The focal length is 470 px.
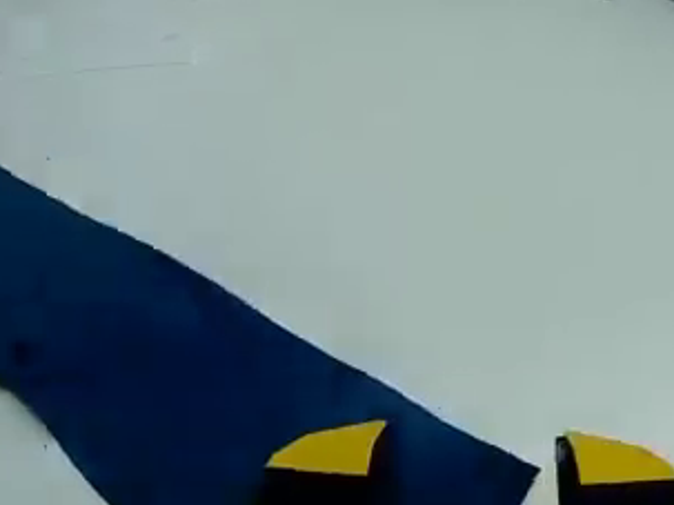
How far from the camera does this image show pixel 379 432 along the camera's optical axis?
0.105m

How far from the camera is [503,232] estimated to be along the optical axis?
209 mm

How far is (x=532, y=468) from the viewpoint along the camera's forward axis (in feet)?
0.433

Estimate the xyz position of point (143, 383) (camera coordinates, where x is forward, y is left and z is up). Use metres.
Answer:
(0.151, 0.070, -0.045)

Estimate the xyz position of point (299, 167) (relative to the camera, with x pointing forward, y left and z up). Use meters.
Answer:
(0.235, 0.020, 0.042)

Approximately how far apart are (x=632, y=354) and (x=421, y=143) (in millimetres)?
158

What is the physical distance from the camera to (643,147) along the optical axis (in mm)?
272

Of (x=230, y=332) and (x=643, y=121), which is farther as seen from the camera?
(x=643, y=121)

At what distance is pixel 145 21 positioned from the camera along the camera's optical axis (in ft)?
1.189

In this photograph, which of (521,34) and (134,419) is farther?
(521,34)

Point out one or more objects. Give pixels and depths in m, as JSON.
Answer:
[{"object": "blue sleeve", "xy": [152, 365], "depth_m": 0.155}]

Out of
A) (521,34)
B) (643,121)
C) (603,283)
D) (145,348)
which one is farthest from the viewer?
(521,34)

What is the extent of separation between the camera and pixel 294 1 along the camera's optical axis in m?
0.403

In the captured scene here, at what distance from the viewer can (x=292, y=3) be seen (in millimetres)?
395

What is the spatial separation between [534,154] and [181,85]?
23.1 centimetres

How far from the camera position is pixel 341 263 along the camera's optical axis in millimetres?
195

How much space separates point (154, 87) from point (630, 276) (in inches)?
11.99

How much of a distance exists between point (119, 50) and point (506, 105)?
0.303 meters
